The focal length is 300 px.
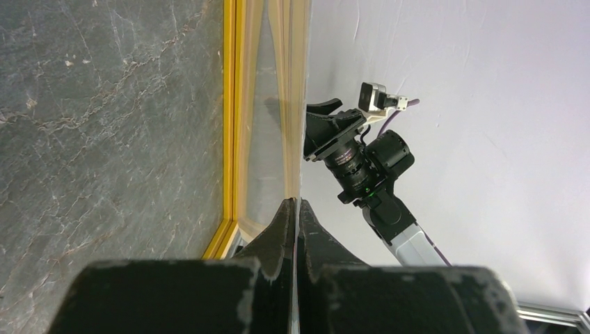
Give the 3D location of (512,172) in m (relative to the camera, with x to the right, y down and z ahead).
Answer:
(0.472, 0.010, 0.664)

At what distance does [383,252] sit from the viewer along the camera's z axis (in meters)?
0.813

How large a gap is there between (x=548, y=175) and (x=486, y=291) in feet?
2.689

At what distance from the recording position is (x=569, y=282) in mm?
796

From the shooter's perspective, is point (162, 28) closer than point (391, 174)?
Yes

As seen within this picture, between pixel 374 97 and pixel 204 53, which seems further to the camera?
pixel 374 97

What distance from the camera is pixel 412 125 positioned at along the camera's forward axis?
0.636 m

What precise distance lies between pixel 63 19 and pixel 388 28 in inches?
21.00

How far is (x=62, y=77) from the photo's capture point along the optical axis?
0.134 meters

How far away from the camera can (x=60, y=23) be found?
0.129m

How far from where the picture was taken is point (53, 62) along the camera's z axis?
0.128m

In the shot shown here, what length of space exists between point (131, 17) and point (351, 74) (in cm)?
47.8

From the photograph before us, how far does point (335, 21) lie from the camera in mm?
552

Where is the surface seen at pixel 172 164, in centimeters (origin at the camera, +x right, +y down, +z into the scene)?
(-10.7, -0.3, 25.3)

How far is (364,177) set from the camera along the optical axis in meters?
0.462

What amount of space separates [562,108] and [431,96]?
0.846 feet

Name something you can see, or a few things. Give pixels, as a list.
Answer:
- clear sheet [268,139]

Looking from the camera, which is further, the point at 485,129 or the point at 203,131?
the point at 485,129
